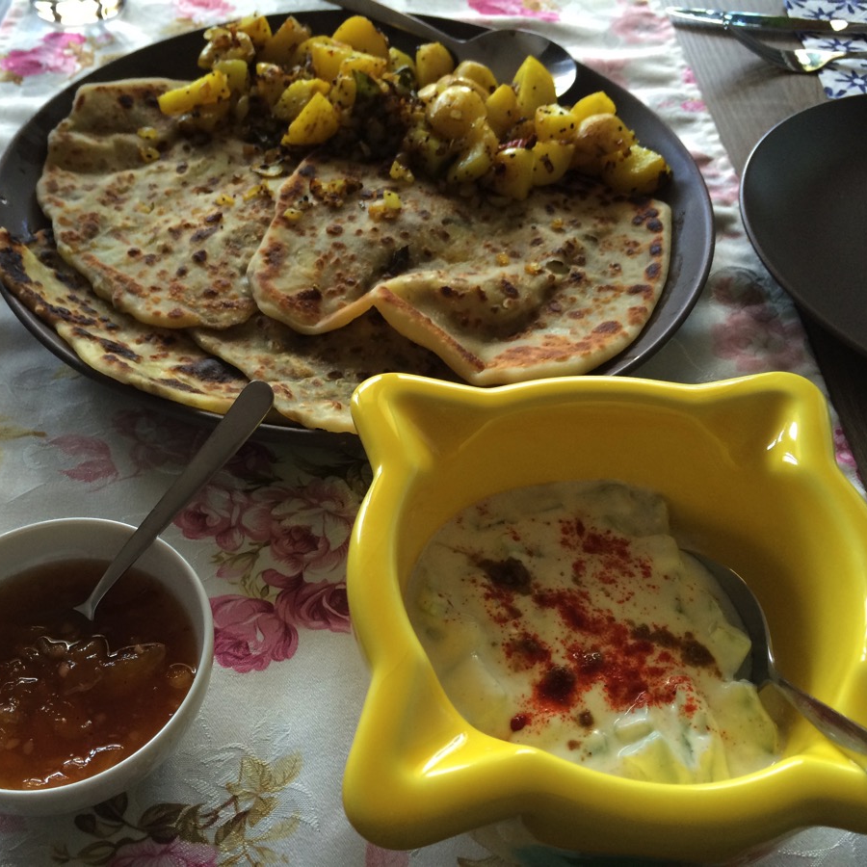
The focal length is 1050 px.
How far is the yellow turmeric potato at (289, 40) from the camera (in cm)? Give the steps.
Edge pixels: (299, 22), (268, 61)
True size ≈ 2.8 cm
Apparent size = √((299 − 268)² + (61 − 22)²) = 50 px
Depth = focal length × true size / apparent size = 1050 × 2.8 / 50 = 58.8 cm
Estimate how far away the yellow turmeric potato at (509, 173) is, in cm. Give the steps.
Edge pixels: (512, 147), (512, 199)
True size ≈ 2.5 cm
Apparent size = 199 − 147 = 52 px
Depth = focal length × true size / apparent size = 1050 × 2.5 / 52 = 50.5 cm
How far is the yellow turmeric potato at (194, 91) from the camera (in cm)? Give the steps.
Edge pixels: (160, 110), (227, 80)
True size ≈ 3.8 cm
Apparent size = √((227 − 160)² + (110 − 80)²) = 73 px
Depth = focal length × true size / apparent size = 1050 × 3.8 / 73 = 54.7 cm
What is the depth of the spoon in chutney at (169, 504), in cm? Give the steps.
Edge pixels: (268, 384), (88, 619)
True size ≈ 9.7 cm
Apparent size = √((268 − 88)² + (619 − 384)²) = 296 px
Depth = focal length × true size / apparent size = 1050 × 9.7 / 296 = 34.4 cm
